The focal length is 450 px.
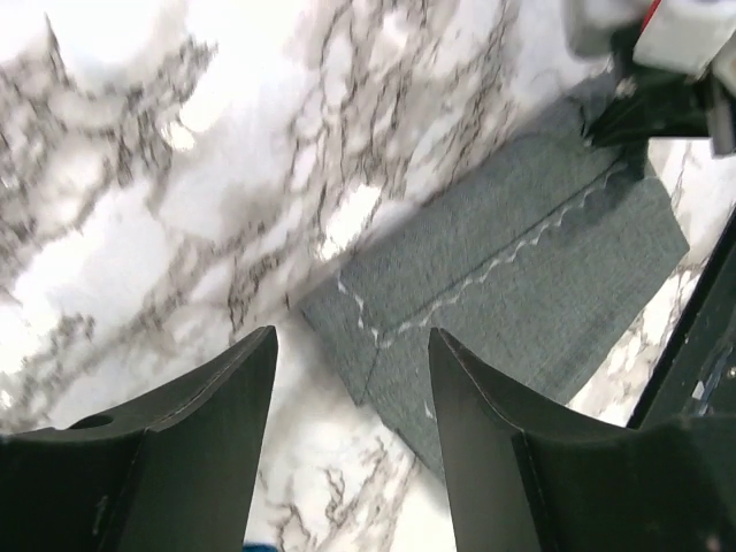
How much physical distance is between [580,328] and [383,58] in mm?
204

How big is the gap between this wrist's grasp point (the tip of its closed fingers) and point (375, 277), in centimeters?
8.0

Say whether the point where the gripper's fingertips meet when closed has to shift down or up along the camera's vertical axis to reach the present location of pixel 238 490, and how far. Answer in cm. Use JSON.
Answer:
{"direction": "down", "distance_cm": 3.1}

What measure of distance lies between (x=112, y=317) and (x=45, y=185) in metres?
0.055

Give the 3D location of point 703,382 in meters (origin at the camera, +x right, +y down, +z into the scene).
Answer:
(0.295, 0.090, 0.395)

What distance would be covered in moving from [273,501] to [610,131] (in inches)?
10.60

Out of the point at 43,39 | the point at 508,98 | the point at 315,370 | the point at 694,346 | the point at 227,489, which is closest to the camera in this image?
the point at 227,489

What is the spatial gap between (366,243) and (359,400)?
3.15 inches

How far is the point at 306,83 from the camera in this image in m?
0.205

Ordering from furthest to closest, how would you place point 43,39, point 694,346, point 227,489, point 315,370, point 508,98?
point 694,346, point 508,98, point 315,370, point 43,39, point 227,489

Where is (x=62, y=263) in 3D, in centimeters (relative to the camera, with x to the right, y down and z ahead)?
(-11.8, -0.7, 17.1)

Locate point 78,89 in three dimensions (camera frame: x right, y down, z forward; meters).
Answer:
(-0.110, -0.072, 0.167)

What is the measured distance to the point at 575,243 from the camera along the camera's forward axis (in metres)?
0.285

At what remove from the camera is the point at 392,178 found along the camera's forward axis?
0.230 metres

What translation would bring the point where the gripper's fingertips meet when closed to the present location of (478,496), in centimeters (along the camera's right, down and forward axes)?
(2.6, 2.1, -6.7)

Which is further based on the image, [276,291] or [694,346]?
[694,346]

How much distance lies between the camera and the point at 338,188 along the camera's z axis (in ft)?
0.715

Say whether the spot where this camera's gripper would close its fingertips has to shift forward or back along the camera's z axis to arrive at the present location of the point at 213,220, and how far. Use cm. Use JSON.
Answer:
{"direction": "forward", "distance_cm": 4.4}

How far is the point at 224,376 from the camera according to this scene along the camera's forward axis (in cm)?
9.9

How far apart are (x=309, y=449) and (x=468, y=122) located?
0.635 feet

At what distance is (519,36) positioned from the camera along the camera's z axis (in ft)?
0.844

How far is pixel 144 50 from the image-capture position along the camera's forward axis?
6.88 inches

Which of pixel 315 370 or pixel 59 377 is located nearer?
pixel 59 377

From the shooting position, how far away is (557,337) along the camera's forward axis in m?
0.285

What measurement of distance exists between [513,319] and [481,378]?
0.181m

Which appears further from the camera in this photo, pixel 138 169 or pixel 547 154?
pixel 547 154

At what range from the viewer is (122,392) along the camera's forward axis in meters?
0.185
